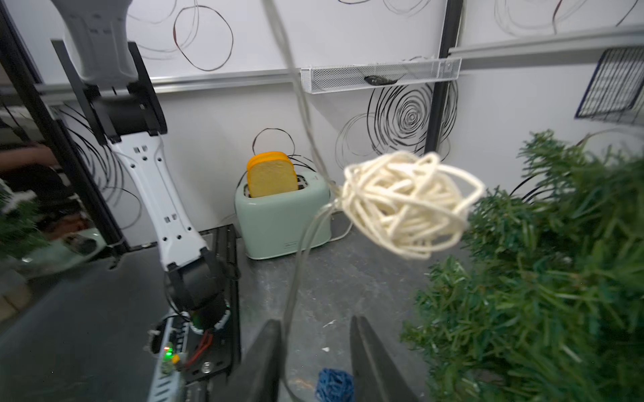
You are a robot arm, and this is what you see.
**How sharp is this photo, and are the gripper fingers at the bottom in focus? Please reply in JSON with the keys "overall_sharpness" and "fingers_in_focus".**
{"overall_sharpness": "somewhat soft", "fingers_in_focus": false}

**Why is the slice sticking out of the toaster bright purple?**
It isn't purple; the slice-shaped thing in the toaster is yellow-orange.

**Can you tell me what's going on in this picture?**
A robot's wrist camera looks over a grey work surface with a household appliance, a tangled bundle of cream-coloured cord, green artificial-looking foliage and another robot arm in view, with loops of dark wire against the white wall behind.

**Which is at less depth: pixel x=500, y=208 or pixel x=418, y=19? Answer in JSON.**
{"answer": "pixel x=500, y=208"}

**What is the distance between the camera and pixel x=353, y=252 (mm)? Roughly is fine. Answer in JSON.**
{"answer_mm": 577}

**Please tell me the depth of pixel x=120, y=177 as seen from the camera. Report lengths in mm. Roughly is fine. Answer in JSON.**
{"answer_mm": 569}

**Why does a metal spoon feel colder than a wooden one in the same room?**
Metal conducts heat away from your hand faster than wood does, so it feels colder even at the same temperature.

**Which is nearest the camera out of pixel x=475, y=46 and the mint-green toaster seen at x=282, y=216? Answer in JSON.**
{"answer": "mint-green toaster seen at x=282, y=216"}

